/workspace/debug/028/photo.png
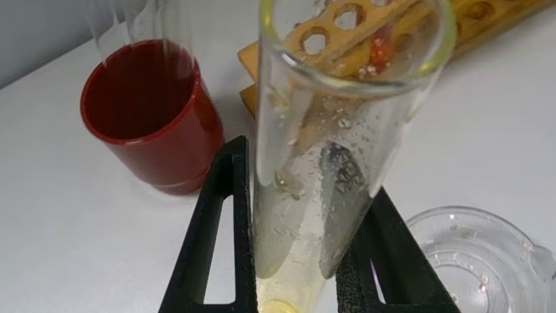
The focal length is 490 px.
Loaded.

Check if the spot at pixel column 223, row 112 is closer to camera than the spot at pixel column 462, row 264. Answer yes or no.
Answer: No.
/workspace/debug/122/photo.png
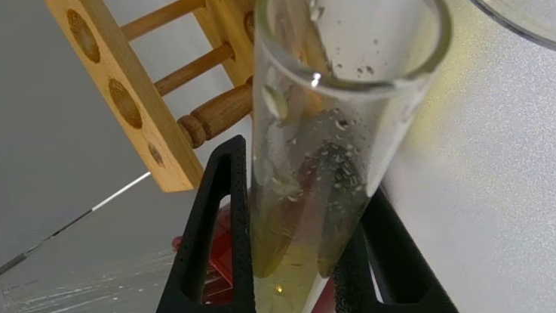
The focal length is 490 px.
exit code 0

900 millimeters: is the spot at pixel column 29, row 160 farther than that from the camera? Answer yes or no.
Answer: No.
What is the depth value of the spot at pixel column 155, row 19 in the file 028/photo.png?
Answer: About 467 millimeters.
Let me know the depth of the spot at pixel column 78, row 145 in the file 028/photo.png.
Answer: About 414 millimeters.
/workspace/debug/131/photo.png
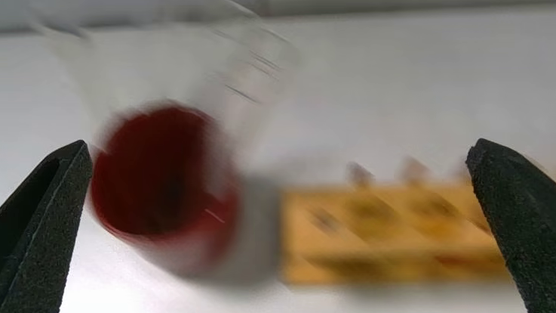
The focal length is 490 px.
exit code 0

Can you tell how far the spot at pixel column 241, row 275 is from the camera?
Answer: About 318 millimeters.
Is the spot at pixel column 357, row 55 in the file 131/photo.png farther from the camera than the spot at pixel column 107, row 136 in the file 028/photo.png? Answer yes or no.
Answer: Yes.
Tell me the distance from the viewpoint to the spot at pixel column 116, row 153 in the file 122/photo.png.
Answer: About 397 millimeters.
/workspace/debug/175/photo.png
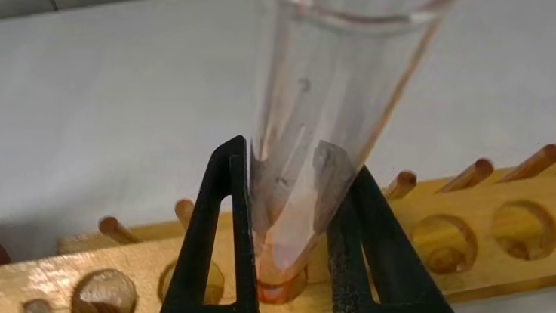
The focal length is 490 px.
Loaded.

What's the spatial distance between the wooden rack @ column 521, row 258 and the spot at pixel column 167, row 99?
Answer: About 204 millimeters.
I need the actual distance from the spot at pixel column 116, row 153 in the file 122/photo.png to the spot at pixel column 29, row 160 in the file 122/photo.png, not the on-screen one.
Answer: About 68 millimeters.
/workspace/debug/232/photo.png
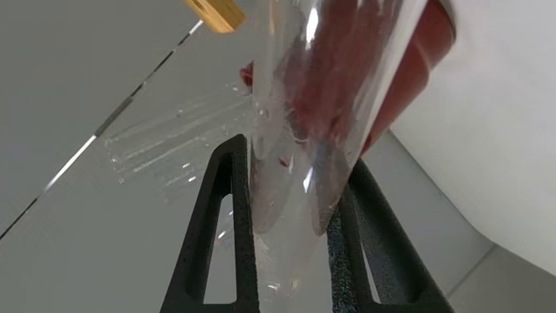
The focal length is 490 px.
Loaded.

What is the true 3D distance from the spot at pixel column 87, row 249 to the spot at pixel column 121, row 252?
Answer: About 30 millimeters.
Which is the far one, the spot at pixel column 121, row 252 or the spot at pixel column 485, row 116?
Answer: The spot at pixel column 121, row 252.
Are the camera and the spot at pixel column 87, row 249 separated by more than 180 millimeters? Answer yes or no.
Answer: Yes.
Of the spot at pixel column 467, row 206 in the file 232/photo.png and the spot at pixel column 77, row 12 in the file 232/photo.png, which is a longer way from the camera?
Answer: The spot at pixel column 467, row 206 in the file 232/photo.png.
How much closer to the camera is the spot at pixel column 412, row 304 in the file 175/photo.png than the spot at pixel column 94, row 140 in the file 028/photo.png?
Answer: 334 millimeters.
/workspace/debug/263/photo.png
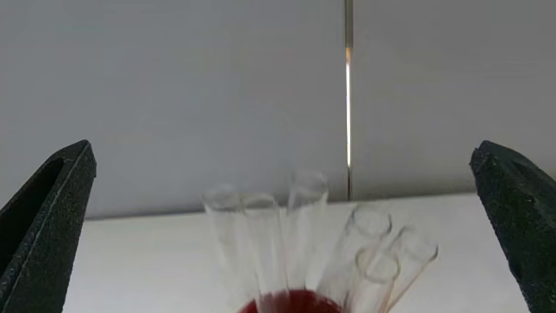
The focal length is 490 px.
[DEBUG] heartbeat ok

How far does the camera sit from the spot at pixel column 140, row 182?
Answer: About 433 millimeters.
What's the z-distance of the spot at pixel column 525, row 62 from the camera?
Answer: About 354 millimeters.
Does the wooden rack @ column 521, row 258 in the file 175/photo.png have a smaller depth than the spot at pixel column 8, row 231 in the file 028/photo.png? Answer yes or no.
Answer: Yes.
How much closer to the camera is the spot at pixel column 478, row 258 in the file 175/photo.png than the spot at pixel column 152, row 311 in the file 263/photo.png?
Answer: 219 millimeters.
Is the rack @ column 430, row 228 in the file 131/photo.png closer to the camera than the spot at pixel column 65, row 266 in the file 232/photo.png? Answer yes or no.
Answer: Yes.
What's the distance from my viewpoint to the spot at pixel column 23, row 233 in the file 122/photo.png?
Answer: About 356 millimeters.
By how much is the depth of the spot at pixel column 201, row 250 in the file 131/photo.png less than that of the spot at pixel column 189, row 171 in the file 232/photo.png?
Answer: 192 millimeters.
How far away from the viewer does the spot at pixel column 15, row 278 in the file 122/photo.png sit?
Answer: About 350 millimeters.
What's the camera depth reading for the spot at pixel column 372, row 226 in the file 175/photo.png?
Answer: About 100 millimeters.
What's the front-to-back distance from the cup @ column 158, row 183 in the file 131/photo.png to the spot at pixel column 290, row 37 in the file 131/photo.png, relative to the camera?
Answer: About 107 millimeters.
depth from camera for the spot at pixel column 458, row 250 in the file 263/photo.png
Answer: About 398 millimeters.
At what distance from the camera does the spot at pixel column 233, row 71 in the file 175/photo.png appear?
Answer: About 300 millimeters.
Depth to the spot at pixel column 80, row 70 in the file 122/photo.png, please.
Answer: About 386 millimeters.
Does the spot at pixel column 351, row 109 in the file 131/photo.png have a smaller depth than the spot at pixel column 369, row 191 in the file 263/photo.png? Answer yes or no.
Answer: Yes.
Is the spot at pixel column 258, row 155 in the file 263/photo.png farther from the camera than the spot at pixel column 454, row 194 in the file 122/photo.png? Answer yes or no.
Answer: Yes.
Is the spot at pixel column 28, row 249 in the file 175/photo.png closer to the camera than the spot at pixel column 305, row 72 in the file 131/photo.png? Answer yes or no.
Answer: Yes.
